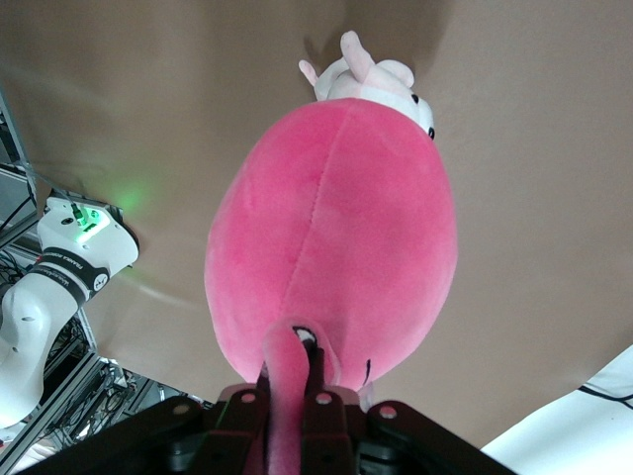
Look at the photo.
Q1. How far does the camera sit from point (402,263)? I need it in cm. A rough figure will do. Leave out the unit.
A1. 18

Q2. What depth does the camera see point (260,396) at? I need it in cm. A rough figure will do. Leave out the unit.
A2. 12

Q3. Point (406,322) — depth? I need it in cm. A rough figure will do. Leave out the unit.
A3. 18

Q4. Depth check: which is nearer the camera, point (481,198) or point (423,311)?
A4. point (423,311)

